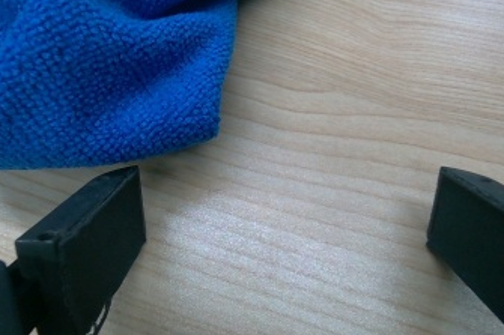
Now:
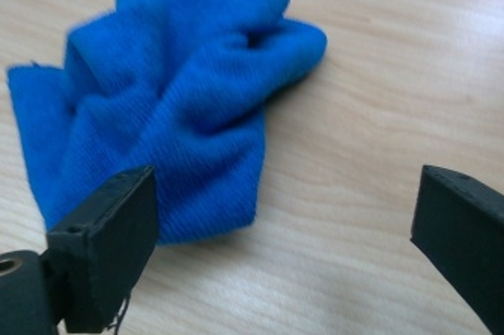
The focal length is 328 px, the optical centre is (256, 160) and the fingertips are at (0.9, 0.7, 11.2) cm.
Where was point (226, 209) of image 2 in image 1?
[175, 112]
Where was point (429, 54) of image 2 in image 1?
out of view
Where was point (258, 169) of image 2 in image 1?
[222, 61]
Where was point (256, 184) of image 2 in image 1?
[220, 81]
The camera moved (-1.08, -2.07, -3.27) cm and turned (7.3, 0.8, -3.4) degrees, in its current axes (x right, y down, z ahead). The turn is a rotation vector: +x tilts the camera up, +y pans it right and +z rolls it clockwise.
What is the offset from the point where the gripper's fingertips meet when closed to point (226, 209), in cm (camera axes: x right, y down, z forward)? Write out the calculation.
Same point in image 1: (175, 112)
Lens distortion: small
Without the rotation = (175, 112) rotated by (-7.3, -0.8, 3.4) degrees = (173, 149)
Parallax in y = 149 - 209 = -60 px
Pixels from centre = 149 - 160 = -11 px
Depth = (focal length × move down - pixels from centre × move ahead) / parallax = (328 × (-2.07) - (-11) × (-3.27)) / (-60) = (-678.96 - 35.97) / (-60) = -714.93 / (-60) = 11.9 cm
Right of the camera = (x - centre x) × depth / focal length = (226 - 256) × 11.9 / 328 = -1.1 cm
Down from the camera = (y - centre y) × depth / focal length = (209 - 160) × 11.9 / 328 = 1.8 cm
From the fingertips = (right, down, depth) - fingertips = (-1.1, 1.8, 11.9) - (0.9, 0.7, 11.2) = (-2.0, 1.1, 0.7) cm
Between the fingers? maybe
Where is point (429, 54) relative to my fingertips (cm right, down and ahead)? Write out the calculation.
Same point in image 1: out of view, so can't triangulate
Depth by eye ≈ 22.2 cm
Right of the camera = (x - centre x) × depth / focal length = (429 - 256) × 22.2 / 328 = 11.7 cm
Down from the camera = (y - centre y) × depth / focal length = (54 - 160) × 22.2 / 328 = -7.2 cm
From the fingertips = (right, down, depth) - fingertips = (11.7, -7.2, 22.2) - (0.9, 0.7, 11.2) = (10.8, -7.9, 11.0) cm
Between the fingers? no
